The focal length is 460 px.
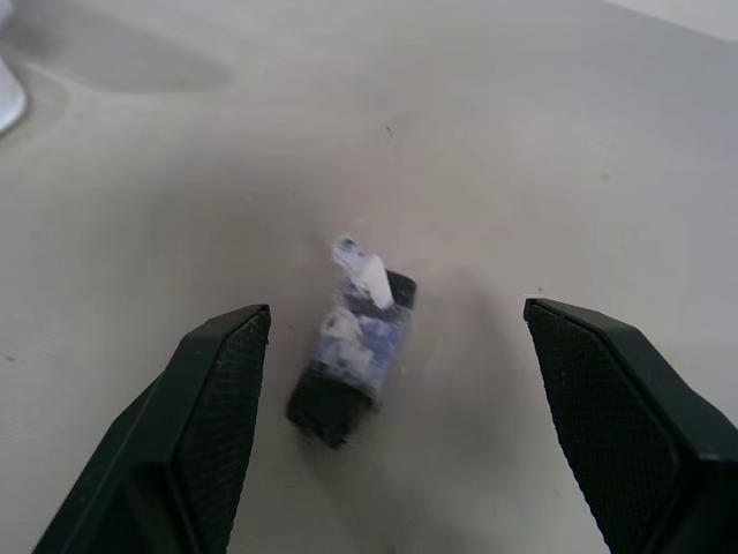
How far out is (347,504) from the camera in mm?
95

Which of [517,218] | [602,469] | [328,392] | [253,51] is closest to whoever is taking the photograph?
[602,469]

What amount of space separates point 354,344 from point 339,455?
24mm

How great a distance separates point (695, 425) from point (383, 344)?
0.199ft

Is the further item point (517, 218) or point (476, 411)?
point (517, 218)

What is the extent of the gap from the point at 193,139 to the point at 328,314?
8.0 cm

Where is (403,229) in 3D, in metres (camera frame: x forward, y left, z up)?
(0.130, -0.012, 0.014)

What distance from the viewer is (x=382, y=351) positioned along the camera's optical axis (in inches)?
4.11

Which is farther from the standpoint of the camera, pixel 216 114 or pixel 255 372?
pixel 216 114

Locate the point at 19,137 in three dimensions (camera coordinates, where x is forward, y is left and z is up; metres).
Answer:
(0.146, 0.111, 0.045)

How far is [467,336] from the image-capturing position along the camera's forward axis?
11.2cm

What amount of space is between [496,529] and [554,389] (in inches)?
1.21

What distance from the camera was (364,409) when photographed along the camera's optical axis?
0.331 feet

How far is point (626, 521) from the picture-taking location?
65mm

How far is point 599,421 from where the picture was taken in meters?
0.072

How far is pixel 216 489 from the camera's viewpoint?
6.6cm

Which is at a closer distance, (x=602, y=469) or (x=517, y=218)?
(x=602, y=469)

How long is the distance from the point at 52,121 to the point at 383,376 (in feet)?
0.459

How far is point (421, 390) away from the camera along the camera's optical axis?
0.347ft

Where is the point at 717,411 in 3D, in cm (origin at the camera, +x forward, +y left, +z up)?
(6.0, -4.8, -1.8)

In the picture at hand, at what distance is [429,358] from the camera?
0.109 meters

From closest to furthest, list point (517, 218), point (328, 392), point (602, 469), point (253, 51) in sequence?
point (602, 469) < point (328, 392) < point (517, 218) < point (253, 51)

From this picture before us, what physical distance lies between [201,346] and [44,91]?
0.141 metres
